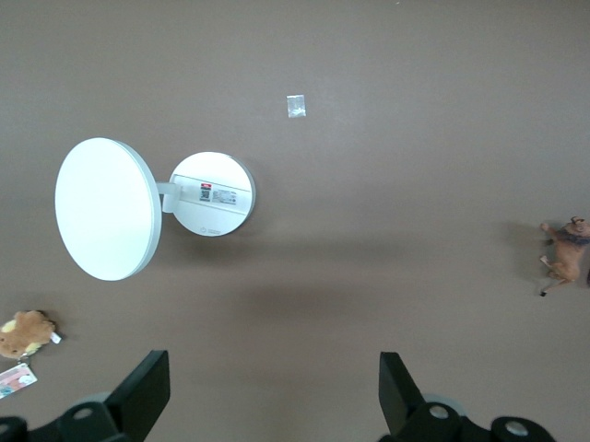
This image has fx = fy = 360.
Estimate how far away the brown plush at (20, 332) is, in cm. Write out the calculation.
True size ≈ 5.6 cm
Edge pixels: (10, 321), (36, 349)
Apparent size = √((36 - 10)² + (349 - 321)²) = 38 px
Distance from the camera = focal length × true size / apparent size = 360 × 5.6 / 38 = 53.1 cm
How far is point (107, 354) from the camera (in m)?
0.573
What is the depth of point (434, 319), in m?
0.553
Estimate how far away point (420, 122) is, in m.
0.505
